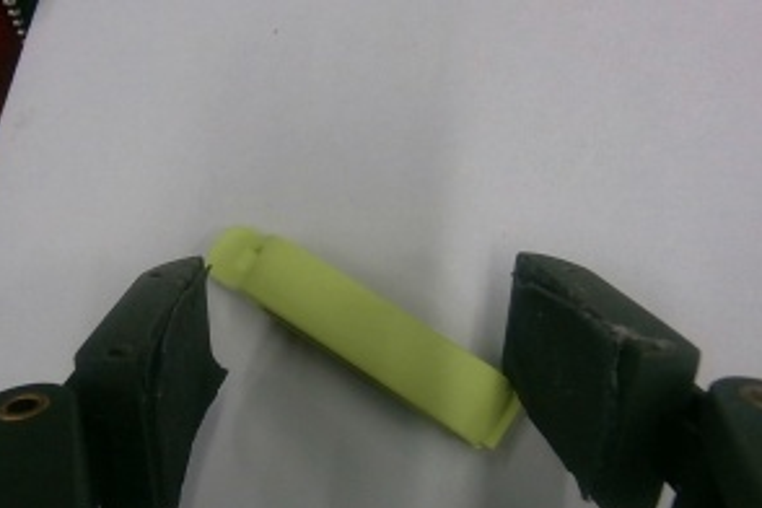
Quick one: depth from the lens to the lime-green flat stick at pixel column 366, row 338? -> Approximately 99 millimeters.
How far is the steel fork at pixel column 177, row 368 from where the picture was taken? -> No steel fork in view, so I can't say.
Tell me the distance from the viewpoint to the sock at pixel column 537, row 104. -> I don't see the sock anywhere in the frame.
